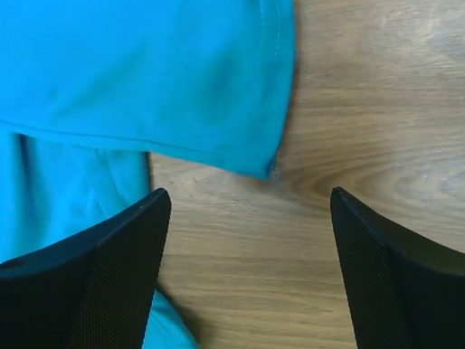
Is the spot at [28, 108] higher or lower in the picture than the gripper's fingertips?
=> higher
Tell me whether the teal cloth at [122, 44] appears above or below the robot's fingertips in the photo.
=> above
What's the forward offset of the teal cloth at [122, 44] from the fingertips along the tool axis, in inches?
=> 3
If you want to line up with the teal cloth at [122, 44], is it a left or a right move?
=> left
